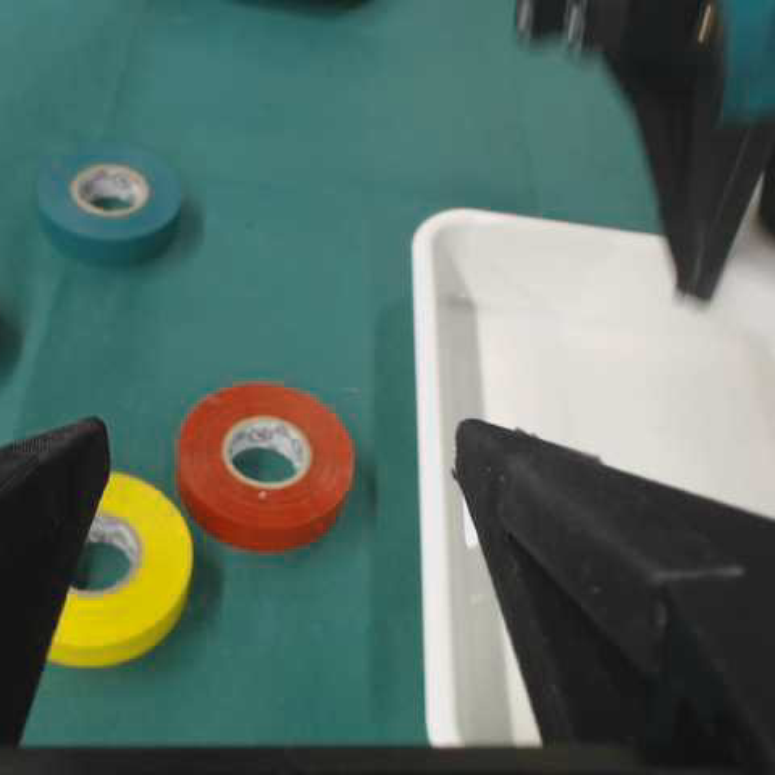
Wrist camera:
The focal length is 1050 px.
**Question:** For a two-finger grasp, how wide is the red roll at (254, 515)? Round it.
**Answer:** ~0.07 meters

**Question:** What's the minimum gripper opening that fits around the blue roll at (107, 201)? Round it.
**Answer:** ~0.07 meters

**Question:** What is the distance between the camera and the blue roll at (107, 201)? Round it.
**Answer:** ~0.52 meters

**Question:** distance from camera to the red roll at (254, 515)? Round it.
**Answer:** ~0.40 meters

